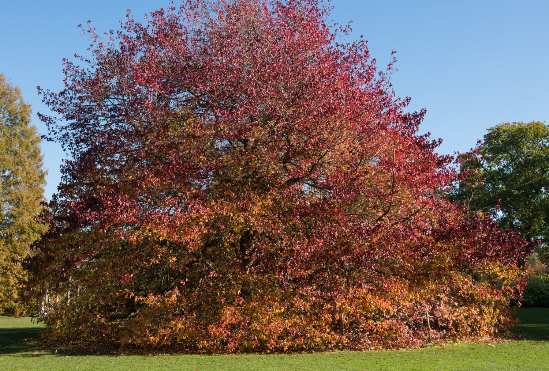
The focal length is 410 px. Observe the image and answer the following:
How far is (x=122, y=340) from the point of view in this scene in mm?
9930

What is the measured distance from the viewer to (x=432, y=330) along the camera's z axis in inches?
455

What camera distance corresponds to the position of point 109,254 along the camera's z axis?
10.8 metres

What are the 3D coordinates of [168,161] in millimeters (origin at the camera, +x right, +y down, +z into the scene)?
(-2544, -580, 9930)

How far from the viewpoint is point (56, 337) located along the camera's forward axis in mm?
11562

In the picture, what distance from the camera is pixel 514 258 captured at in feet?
33.1

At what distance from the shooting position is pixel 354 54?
468 inches

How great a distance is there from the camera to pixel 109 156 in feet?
35.9

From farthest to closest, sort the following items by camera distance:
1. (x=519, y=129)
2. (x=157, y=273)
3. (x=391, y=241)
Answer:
(x=519, y=129) → (x=157, y=273) → (x=391, y=241)

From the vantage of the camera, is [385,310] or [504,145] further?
[504,145]

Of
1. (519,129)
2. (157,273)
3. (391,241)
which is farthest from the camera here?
(519,129)

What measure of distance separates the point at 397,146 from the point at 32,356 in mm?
9868

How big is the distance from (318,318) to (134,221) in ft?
16.1

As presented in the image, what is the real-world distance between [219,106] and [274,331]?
5994 millimetres

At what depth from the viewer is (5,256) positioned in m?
22.2

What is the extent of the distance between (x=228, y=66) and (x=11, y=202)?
18.5 meters

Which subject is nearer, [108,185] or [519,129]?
[108,185]

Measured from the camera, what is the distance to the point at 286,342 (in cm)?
966

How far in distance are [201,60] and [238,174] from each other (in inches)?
144

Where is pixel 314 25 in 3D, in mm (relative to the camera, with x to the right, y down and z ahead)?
(1165, -4619, 11914)

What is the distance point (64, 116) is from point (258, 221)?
6.68 meters

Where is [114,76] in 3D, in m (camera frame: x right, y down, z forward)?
(-4.42, -3.00, 11.40)

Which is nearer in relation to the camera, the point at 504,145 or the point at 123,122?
the point at 123,122
